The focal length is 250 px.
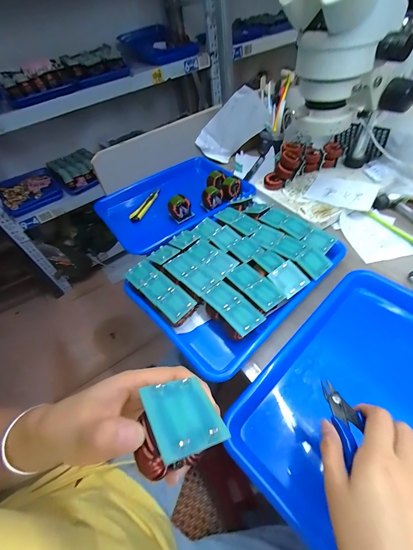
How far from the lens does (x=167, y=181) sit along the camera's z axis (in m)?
0.705

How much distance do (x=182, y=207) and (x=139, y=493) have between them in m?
0.509

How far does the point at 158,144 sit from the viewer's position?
2.146 feet

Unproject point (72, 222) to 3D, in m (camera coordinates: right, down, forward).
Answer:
(-0.799, -0.311, 1.474)

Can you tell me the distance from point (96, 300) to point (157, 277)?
1.272 meters

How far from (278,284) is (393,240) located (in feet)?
0.894

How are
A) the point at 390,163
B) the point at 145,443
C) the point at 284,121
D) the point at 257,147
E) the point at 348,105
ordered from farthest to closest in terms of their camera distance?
the point at 257,147 → the point at 284,121 → the point at 390,163 → the point at 348,105 → the point at 145,443

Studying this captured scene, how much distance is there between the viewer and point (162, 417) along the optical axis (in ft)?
0.484

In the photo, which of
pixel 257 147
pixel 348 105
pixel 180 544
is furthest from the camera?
pixel 257 147

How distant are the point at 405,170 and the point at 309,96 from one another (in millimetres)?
272

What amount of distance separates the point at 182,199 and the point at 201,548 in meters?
0.593

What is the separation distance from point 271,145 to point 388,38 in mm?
378

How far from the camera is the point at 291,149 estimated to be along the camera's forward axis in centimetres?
56.0

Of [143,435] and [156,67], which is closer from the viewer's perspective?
[143,435]

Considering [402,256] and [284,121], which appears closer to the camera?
[402,256]

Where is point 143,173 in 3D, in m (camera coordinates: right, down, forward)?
(-0.184, -0.298, 0.729)

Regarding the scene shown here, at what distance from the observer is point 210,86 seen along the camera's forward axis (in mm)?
1313

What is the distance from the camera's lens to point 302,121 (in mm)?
420

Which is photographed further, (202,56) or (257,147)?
(202,56)

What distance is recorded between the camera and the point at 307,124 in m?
0.419

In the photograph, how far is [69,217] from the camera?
1.467 metres

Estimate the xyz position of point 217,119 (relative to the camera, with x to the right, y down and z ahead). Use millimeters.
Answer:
(29, -418, 667)

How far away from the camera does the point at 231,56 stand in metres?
1.274
